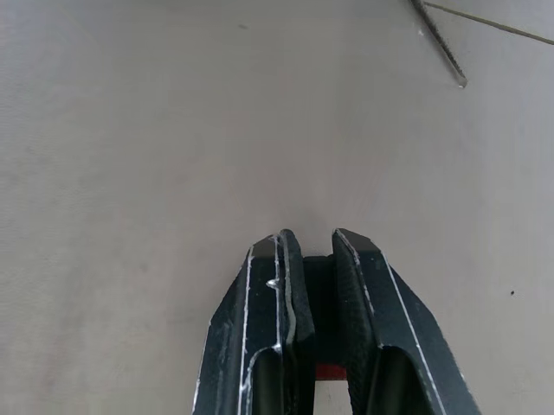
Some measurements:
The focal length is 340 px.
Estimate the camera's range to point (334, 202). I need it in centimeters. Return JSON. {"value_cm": 11.2}
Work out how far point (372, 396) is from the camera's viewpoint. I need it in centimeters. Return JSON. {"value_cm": 6.3}
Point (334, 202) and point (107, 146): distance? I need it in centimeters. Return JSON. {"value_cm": 7.4}
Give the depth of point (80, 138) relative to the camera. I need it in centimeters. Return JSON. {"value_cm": 10.3}
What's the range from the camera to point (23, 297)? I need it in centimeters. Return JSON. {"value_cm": 8.9}
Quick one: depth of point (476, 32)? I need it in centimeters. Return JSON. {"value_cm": 14.7}
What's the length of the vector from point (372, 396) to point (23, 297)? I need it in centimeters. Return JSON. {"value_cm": 9.0}
